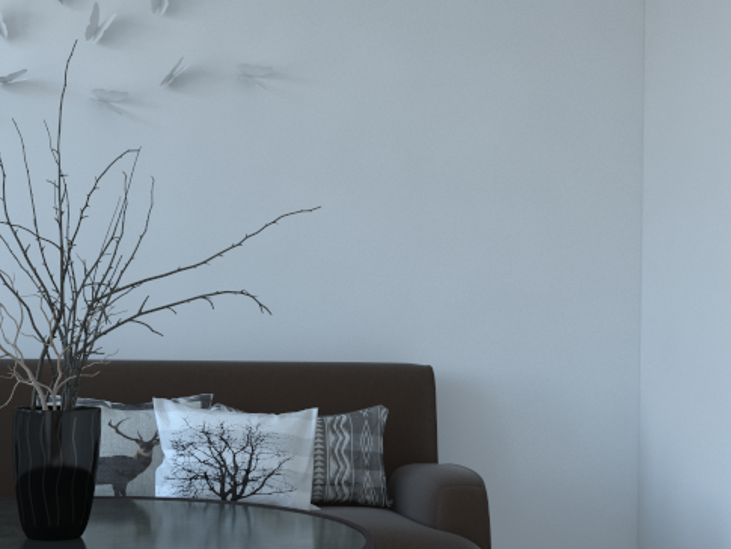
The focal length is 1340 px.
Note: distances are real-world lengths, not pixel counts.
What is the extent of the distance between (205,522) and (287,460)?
23.9 inches

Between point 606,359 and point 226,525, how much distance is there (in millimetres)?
1836

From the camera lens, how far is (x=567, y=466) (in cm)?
440

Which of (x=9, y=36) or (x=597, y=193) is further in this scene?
(x=597, y=193)

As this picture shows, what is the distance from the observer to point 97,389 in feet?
12.7

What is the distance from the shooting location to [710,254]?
397 cm

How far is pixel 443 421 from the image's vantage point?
4321 mm

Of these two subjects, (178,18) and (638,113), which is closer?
(178,18)

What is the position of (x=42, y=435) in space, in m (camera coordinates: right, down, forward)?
(-0.65, 0.33, 2.75)

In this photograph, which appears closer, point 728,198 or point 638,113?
point 728,198

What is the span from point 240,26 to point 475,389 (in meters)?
1.38

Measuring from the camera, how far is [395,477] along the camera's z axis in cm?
392

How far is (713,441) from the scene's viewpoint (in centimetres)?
391

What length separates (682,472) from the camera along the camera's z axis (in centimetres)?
412

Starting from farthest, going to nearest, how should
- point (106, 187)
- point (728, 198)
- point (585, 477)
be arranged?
point (585, 477) > point (106, 187) > point (728, 198)

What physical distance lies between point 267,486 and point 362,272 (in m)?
0.93

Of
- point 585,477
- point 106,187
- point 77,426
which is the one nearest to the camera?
point 77,426

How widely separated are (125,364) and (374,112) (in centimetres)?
113

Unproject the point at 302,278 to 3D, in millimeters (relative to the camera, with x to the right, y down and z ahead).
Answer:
(-198, 12, 4241)

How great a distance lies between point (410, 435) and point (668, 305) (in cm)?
95

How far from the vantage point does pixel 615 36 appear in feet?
14.7

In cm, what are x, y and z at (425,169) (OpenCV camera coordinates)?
(20, -34, 433)

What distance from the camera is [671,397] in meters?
4.21
